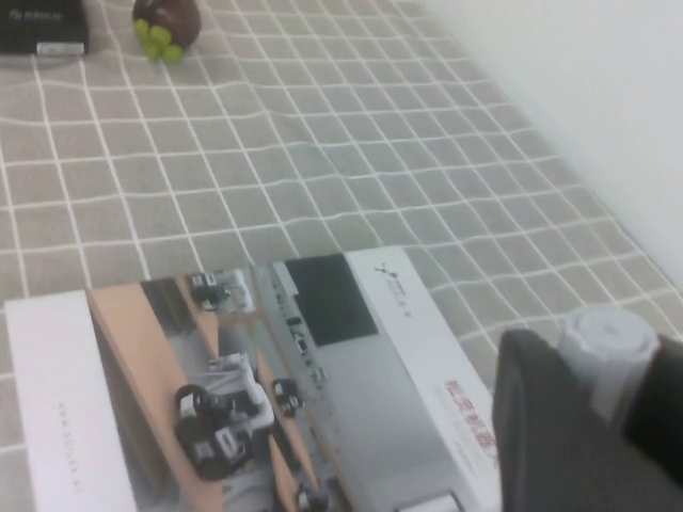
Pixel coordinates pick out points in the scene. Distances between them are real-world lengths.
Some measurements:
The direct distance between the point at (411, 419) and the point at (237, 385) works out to 4.5 inches.
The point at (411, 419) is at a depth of 16.7 inches.
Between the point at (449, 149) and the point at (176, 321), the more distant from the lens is the point at (449, 149).
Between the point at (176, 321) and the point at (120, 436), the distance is 3.3 inches.
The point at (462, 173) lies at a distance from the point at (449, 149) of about 1.5 inches.
